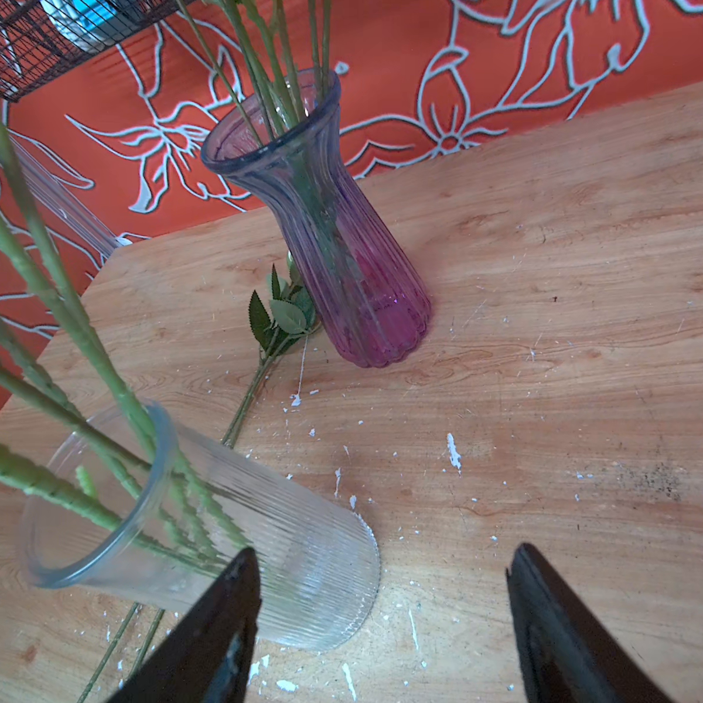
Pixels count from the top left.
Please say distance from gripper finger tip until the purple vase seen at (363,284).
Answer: Approximately 24.8 centimetres.
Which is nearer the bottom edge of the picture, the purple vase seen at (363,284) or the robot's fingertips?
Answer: The robot's fingertips.
